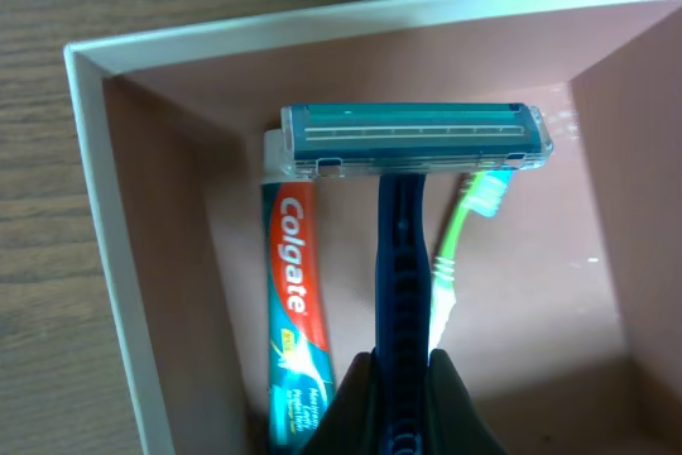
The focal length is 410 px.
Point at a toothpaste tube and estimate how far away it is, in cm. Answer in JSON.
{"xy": [302, 381], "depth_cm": 17.4}
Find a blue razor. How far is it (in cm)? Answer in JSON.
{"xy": [400, 140], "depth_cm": 6.6}
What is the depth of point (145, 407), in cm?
9.9
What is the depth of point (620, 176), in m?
0.187
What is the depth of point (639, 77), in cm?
16.3
